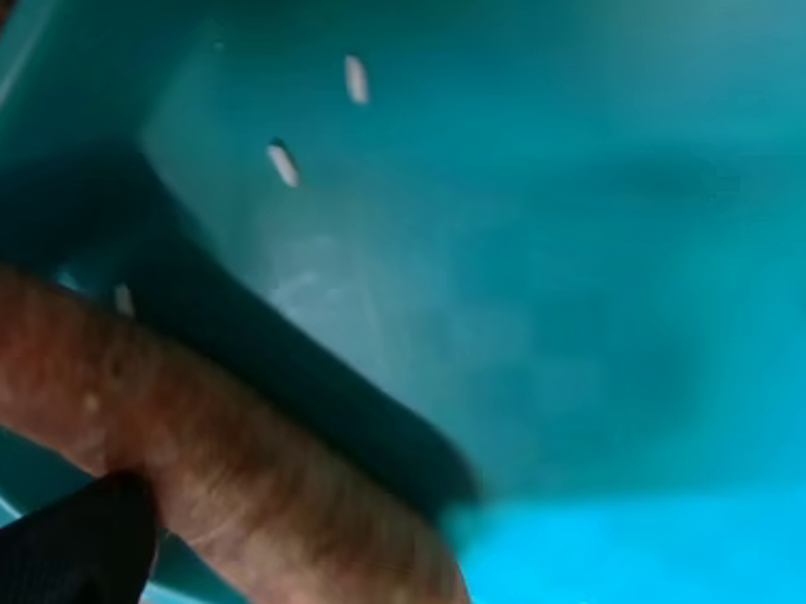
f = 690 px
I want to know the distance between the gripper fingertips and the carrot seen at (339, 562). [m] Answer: 0.022 metres
